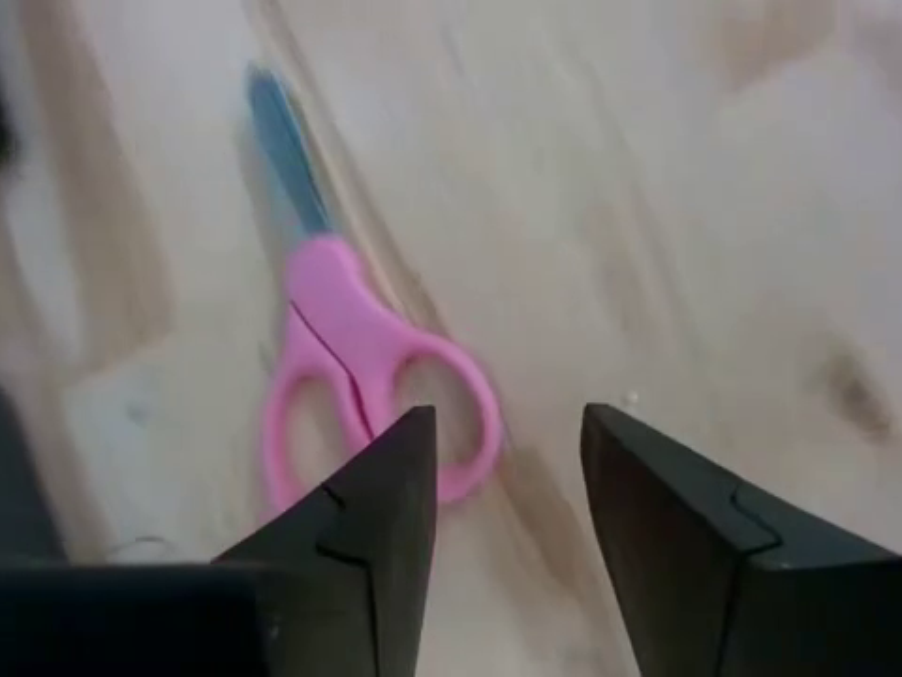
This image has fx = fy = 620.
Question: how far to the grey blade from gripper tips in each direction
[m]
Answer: 0.059 to the left, 0.052 up, 0.069 forward

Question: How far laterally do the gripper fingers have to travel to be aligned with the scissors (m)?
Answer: 0.037 to the left

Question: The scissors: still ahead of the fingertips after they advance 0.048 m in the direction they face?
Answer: no

